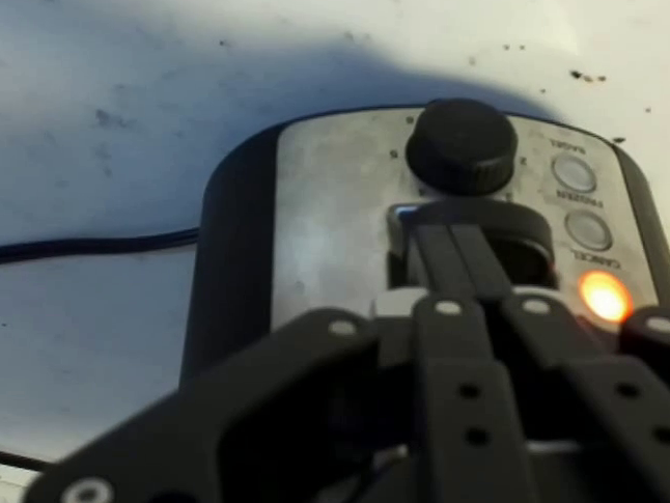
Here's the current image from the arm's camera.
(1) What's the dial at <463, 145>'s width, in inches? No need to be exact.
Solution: I'd estimate 1 in.
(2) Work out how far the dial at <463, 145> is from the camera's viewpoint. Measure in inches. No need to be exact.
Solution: Maybe 8 in.
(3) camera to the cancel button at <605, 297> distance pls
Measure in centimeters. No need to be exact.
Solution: I'd say 18 cm.
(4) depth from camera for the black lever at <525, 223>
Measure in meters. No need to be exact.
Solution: Roughly 0.19 m from the viewpoint.
